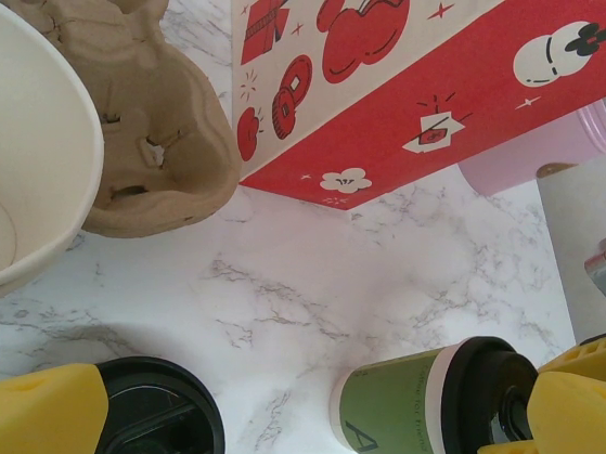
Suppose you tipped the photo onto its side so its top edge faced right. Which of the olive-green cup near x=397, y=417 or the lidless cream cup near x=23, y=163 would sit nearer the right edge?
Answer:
The lidless cream cup
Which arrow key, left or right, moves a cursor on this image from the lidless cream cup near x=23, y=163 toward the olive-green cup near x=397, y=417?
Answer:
Right
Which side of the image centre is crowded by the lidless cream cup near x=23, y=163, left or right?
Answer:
Left
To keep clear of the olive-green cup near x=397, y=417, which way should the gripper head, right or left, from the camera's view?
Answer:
Left
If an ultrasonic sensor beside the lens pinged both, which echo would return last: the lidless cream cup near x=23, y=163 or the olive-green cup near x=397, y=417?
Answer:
The olive-green cup
